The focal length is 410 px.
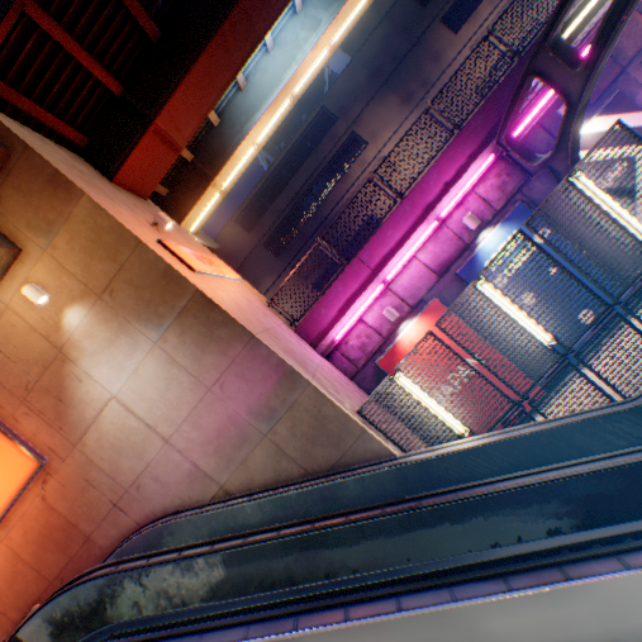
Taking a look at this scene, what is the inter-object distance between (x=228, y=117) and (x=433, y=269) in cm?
1089

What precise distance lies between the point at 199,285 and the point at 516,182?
9.32 m

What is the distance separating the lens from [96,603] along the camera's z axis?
611 cm

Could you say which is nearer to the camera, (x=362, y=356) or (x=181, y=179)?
(x=362, y=356)

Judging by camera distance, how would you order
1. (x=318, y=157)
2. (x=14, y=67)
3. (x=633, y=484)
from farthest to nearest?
(x=318, y=157) → (x=14, y=67) → (x=633, y=484)

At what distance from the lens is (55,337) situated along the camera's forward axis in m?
8.48

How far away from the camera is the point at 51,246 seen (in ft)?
27.5

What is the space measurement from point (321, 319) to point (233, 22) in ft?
28.2

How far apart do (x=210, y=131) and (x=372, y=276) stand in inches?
395

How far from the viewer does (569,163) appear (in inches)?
384

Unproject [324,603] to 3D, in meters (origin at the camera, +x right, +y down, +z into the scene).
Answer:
(0.04, 3.09, 4.24)

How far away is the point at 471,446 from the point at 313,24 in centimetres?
1687

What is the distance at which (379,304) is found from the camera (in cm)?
1231

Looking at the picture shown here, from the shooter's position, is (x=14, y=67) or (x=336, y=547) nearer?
(x=336, y=547)

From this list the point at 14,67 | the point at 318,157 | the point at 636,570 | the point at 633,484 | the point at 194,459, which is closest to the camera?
the point at 636,570

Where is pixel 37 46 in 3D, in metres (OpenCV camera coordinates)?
(-6.51, -6.25, 9.46)

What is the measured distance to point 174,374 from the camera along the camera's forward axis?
839 cm

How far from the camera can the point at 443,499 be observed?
581 centimetres

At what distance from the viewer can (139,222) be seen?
9.78 metres

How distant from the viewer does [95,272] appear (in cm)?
837

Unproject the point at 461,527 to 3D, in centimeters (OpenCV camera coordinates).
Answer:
(203, 301, 578)

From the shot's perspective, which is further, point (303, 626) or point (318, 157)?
point (318, 157)

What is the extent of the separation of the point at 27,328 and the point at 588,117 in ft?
49.8
